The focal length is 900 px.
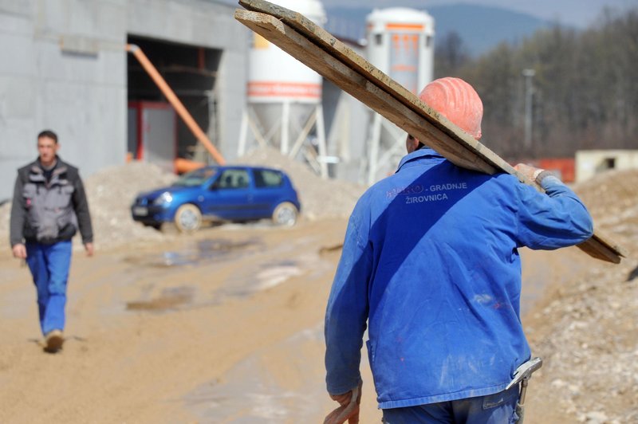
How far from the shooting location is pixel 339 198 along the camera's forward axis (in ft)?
103

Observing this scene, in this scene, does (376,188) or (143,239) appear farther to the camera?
(143,239)

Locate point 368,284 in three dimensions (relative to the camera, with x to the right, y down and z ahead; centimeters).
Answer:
(19, 27, 341)

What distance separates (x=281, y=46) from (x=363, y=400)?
440 cm

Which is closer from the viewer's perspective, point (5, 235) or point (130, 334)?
point (130, 334)

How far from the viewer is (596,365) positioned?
761 cm

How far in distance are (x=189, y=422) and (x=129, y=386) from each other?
1.13m

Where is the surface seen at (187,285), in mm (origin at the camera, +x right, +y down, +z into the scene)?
(-2031, 1135, 13883)

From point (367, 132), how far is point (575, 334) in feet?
129

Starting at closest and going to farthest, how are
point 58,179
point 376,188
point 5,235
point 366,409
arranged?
point 376,188, point 366,409, point 58,179, point 5,235

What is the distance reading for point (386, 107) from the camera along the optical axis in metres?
3.17

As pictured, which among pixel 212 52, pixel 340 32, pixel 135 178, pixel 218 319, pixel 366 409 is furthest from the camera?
pixel 340 32

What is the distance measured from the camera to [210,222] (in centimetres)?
2309

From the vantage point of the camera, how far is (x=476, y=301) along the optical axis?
10.6ft

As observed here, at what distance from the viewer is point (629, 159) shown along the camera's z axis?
41188mm

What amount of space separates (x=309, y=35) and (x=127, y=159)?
27140 millimetres

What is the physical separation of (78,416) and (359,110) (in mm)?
43036

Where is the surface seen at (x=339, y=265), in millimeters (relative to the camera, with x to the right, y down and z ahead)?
(80, 209, 3553)

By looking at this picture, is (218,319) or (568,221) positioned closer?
(568,221)

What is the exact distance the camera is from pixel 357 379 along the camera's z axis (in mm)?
3600

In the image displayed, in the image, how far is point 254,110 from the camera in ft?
119

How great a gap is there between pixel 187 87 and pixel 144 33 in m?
7.13

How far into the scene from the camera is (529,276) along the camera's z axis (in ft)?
45.1
